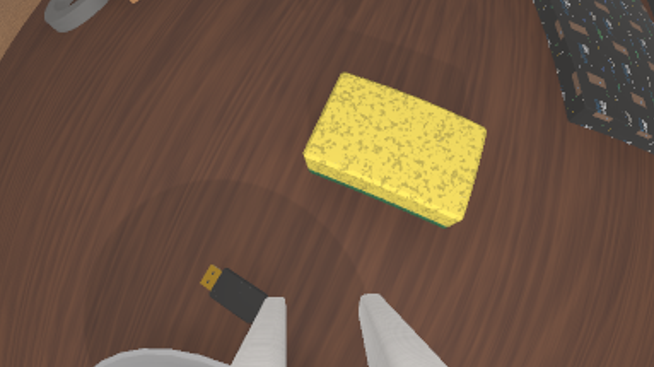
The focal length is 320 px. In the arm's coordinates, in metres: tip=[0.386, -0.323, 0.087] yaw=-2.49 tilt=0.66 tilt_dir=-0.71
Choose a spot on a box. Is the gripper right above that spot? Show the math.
Box: at (593, 62)
Going straight down, the gripper lands at: (332, 292)
Gap right in the picture ≈ 0.224 m
Gap up in the picture ≈ 0.156 m
Picture right, in the arm's axes = (cos(yaw), sin(yaw)) = (cos(-2.49), sin(-2.49)) = (-0.795, -0.606)
Picture up, in the arm's axes = (-sin(yaw), cos(yaw)) = (0.606, -0.795)
Move = gap right * picture right + gap up * picture up = 0.224 * (-0.795, -0.606) + 0.156 * (0.606, -0.795) = (-0.084, -0.260) m
New position = tip + move = (0.386, -0.323) + (-0.084, -0.260) = (0.302, -0.583) m
Length of the move = sqrt((-0.084)^2 + (-0.260)^2) = 0.273 m
Lined up (within 0.02 m)? 0.273 >= 0.02, so no
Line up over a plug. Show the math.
Plug: at (234, 292)
Going straight down, the gripper lands at: (332, 292)
Gap right in the picture ≈ -0.056 m
Gap up in the picture ≈ 0.001 m
Picture right, in the arm's axes = (cos(yaw), sin(yaw)) = (cos(-2.49), sin(-2.49)) = (-0.795, -0.606)
Picture up, in the arm's axes = (-sin(yaw), cos(yaw)) = (0.606, -0.795)
Move = gap right * picture right + gap up * picture up = -0.056 * (-0.795, -0.606) + 0.001 * (0.606, -0.795) = (0.045, 0.033) m
New position = tip + move = (0.386, -0.323) + (0.045, 0.033) = (0.431, -0.290) m
Length of the move = sqrt(0.045^2 + 0.033^2) = 0.056 m
Lined up before the move (within 0.02 m)? 0.056 >= 0.02, so no
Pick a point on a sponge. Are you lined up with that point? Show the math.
Sponge: at (397, 149)
Going straight down, the gripper lands at: (332, 292)
Gap right in the picture ≈ 0.039 m
Gap up in the picture ≈ 0.074 m
Picture right, in the arm's axes = (cos(yaw), sin(yaw)) = (cos(-2.49), sin(-2.49)) = (-0.795, -0.606)
Picture up, in the arm's axes = (-sin(yaw), cos(yaw)) = (0.606, -0.795)
Move = gap right * picture right + gap up * picture up = 0.039 * (-0.795, -0.606) + 0.074 * (0.606, -0.795) = (0.014, -0.082) m
New position = tip + move = (0.386, -0.323) + (0.014, -0.082) = (0.400, -0.405) m
Length of the move = sqrt(0.014^2 + (-0.082)^2) = 0.083 m
Lined up (within 0.02 m)? 0.083 >= 0.02, so no
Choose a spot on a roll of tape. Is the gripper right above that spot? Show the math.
Roll of tape: at (84, 4)
Going straight down, the gripper lands at: (332, 292)
Gap right in the picture ≈ -0.248 m
Gap up in the picture ≈ 0.300 m
Picture right, in the arm's axes = (cos(yaw), sin(yaw)) = (cos(-2.49), sin(-2.49)) = (-0.795, -0.606)
Picture up, in the arm's axes = (-sin(yaw), cos(yaw)) = (0.606, -0.795)
Move = gap right * picture right + gap up * picture up = -0.248 * (-0.795, -0.606) + 0.300 * (0.606, -0.795) = (0.379, -0.088) m
New position = tip + move = (0.386, -0.323) + (0.379, -0.088) = (0.765, -0.411) m
Length of the move = sqrt(0.379^2 + (-0.088)^2) = 0.389 m
Lined up (within 0.02 m)? 0.389 >= 0.02, so no
